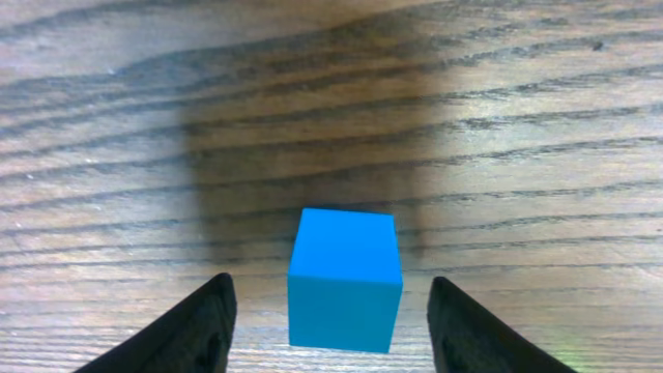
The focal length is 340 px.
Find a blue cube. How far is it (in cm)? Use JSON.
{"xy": [344, 274], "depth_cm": 7.4}
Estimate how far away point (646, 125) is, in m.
0.080
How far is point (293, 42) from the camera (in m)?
0.075
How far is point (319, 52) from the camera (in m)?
0.075
